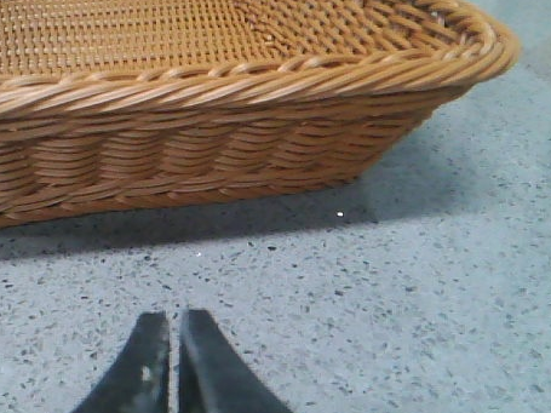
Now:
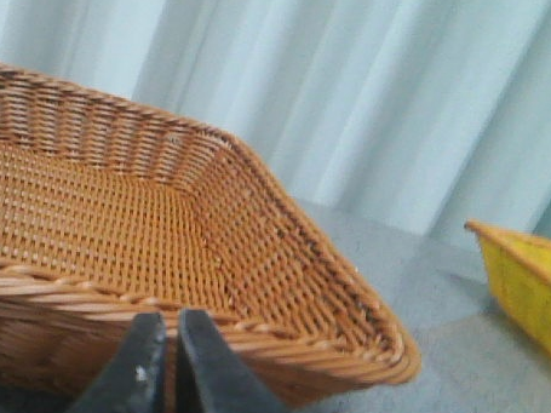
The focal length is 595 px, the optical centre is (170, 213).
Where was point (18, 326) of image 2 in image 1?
[45, 146]
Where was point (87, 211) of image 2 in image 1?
[115, 35]
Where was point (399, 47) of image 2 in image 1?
out of view
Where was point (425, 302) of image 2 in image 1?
[527, 12]
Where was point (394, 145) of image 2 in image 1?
out of view
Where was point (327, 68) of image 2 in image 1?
out of view
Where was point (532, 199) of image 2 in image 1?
out of view
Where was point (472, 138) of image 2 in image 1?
out of view
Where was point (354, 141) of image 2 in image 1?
out of view
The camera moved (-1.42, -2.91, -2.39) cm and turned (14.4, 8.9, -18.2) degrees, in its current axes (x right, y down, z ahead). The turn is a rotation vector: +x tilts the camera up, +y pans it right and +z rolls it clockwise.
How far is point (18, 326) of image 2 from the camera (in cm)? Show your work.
Match in image 1: (45, 146)
Lens distortion: small
With the camera's turn undone = (45, 146) rotated by (-14.4, -8.9, 18.2) degrees = (-49, 242)
Shift in y = 242 - 326 = -84 px
Pixels from centre = 242 - 213 = 29 px
Depth = (focal length · move down - pixels from centre · move ahead) / shift = (595 · (-2.91) - 29 · (-2.39)) / (-84) = (-1731.45 - (-69.31)) / (-84) = -1662.14 / (-84) = 19.8 cm
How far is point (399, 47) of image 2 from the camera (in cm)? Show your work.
Match in image 1: out of view, so can't triangulate
Depth ≈ 66.3 cm
